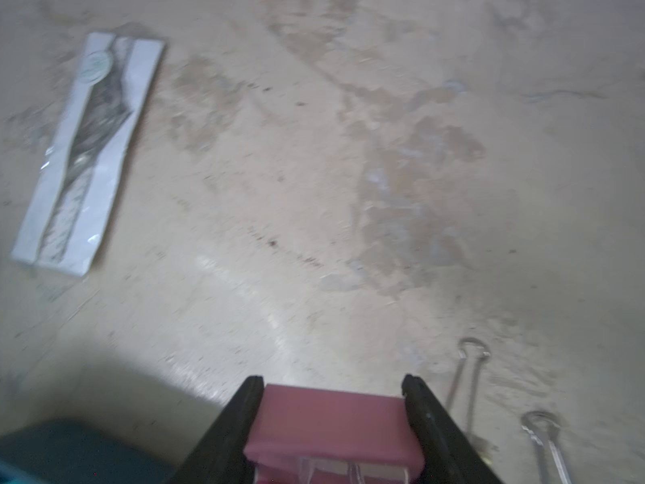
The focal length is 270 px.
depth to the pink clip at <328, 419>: 3 in
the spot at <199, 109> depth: 10 in
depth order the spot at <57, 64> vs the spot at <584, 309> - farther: the spot at <57, 64>
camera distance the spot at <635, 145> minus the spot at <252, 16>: -2 in
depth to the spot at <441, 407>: 3 in
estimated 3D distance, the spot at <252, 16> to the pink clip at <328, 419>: 13 in
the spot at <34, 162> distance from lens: 11 in
